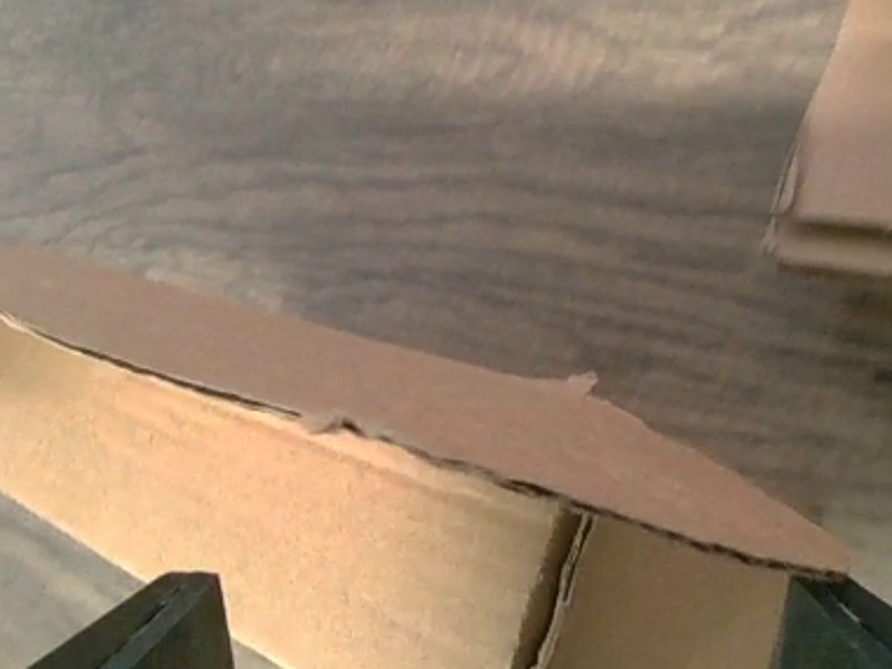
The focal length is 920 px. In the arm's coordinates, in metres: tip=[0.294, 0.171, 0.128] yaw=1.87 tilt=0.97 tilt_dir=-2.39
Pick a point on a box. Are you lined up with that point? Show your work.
Box: pixel (536, 590)
Where the gripper would land, going straight down: (803, 656)
Offset right in the picture: about -0.009 m
Offset up in the picture: about 0.006 m
Picture right, in the arm's axes = (cos(yaw), sin(yaw)) = (cos(1.87), sin(1.87)) = (-0.295, 0.956)
Picture up, in the arm's axes = (-sin(yaw), cos(yaw)) = (-0.956, -0.295)
Move = offset right * picture right + offset up * picture up = -0.009 * (-0.295, 0.956) + 0.006 * (-0.956, -0.295) = (-0.003, -0.010) m
Target = tip + move = (0.294, 0.171) + (-0.003, -0.010) = (0.291, 0.161) m
Distance to move = sqrt((-0.003)^2 + (-0.010)^2) = 0.010 m
Lined up (within 0.02 m)? 0.010 < 0.02, so yes
